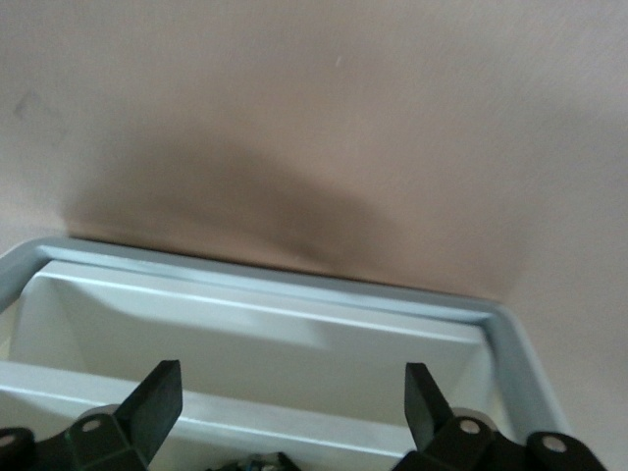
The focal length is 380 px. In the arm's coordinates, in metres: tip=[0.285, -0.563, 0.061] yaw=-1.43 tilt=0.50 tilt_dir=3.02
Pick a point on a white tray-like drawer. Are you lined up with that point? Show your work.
White tray-like drawer: pixel (294, 289)
Spot straight below the gripper: (309, 309)
Error right in the image ≈ -0.009 m
Error up in the image ≈ 0.004 m
Image right, in the arm's axes = (cos(yaw), sin(yaw)) = (cos(-1.43), sin(-1.43)) = (0.140, -0.990)
Image up, in the arm's axes = (-sin(yaw), cos(yaw)) = (0.990, 0.140)
Move = error right × image right + error up × image up = -0.009 × (0.140, -0.990) + 0.004 × (0.990, 0.140) = (0.003, 0.009) m
Target = tip + move = (0.285, -0.563) + (0.003, 0.009) = (0.288, -0.554) m
Length of the move = √(0.003² + 0.009²) = 0.009 m
Lined up (within 0.02 m)? 0.009 < 0.02, so yes
